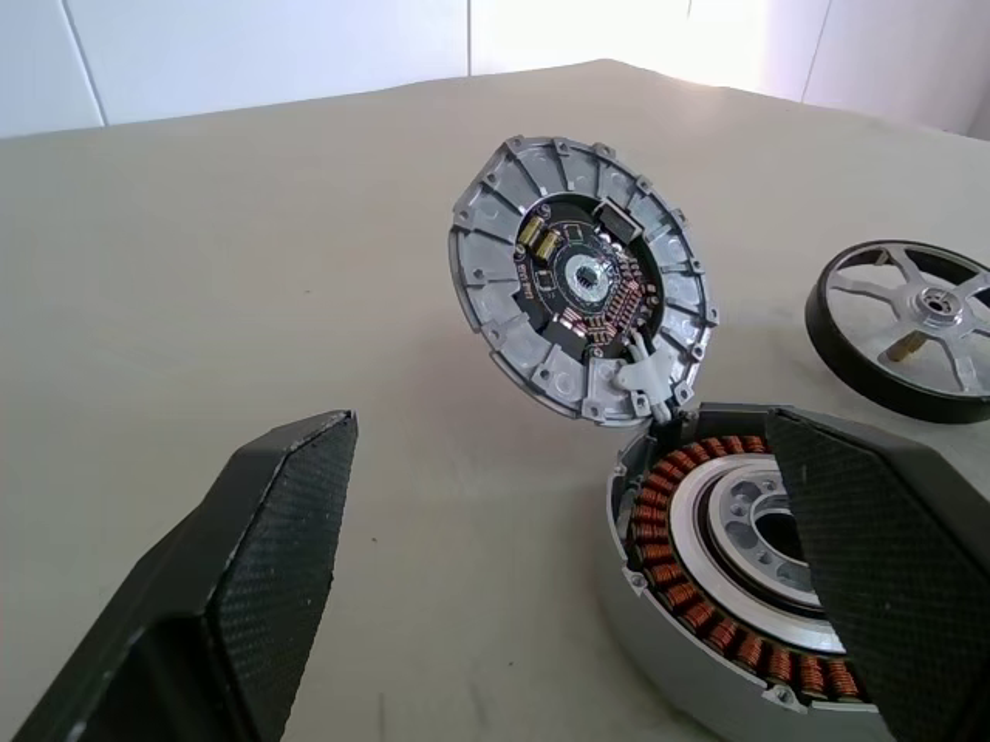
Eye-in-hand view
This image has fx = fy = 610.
<question>Planning a pinch grasp on the round grey segmented lid: how wide is it? A rough figure will do.</question>
<answer>79 mm</answer>
